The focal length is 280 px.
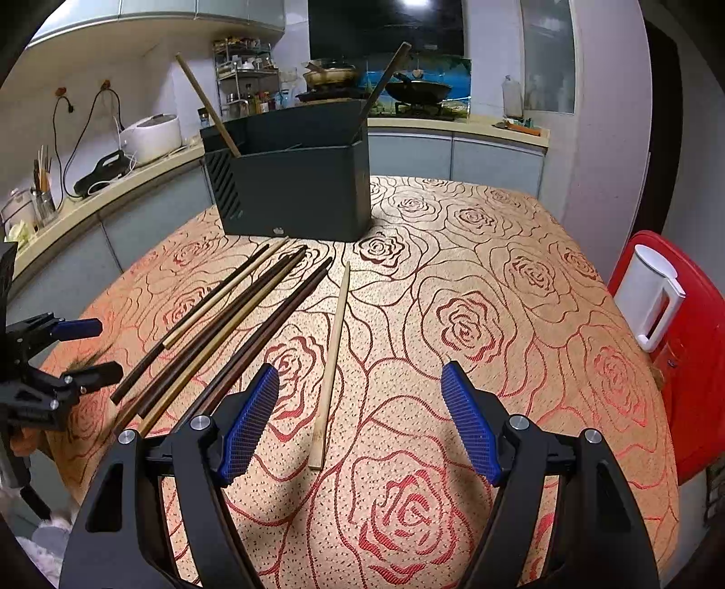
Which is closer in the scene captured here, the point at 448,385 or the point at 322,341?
the point at 448,385

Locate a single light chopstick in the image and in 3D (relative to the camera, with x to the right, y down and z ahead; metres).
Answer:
(333, 354), at (-0.018, 0.039, 0.192)

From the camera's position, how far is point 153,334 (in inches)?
8.46

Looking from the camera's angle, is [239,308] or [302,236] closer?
[239,308]

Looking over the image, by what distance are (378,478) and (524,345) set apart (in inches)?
5.79

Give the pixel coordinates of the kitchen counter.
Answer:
(91, 204)

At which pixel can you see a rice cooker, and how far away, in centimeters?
(152, 136), 75.3 centimeters

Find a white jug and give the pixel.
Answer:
(650, 295)

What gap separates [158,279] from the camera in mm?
293

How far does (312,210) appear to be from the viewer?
311mm

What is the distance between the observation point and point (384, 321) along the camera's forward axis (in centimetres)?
22.1

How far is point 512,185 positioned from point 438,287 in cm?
98.5

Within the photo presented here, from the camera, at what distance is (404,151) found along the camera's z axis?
1.007 metres

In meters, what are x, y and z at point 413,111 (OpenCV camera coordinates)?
(0.261, -0.903, 1.118)

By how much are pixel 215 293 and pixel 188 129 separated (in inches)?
50.69

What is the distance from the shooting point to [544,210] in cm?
41.3

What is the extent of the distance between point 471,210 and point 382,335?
0.977 ft

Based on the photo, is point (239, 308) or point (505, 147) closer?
point (239, 308)

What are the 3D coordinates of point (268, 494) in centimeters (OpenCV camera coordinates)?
(-5.0, 10.7, 11.8)

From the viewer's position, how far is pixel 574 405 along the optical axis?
142 mm

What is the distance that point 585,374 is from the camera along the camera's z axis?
0.158 m

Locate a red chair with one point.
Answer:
(689, 345)
